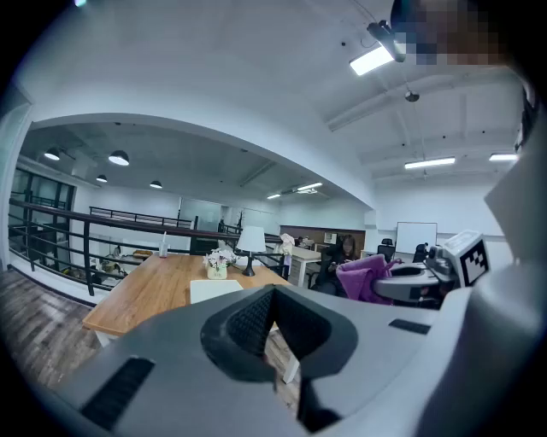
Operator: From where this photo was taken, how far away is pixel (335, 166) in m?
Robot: 2.39 m
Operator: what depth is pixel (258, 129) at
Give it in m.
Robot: 1.51 m
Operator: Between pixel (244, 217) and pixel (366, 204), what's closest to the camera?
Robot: Pixel (366, 204)
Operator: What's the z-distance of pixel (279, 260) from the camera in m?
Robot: 1.86 m
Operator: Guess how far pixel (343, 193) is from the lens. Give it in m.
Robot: 2.75 m
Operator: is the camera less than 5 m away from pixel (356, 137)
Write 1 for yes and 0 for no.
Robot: 1
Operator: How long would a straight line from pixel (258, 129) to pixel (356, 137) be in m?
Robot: 2.29 m
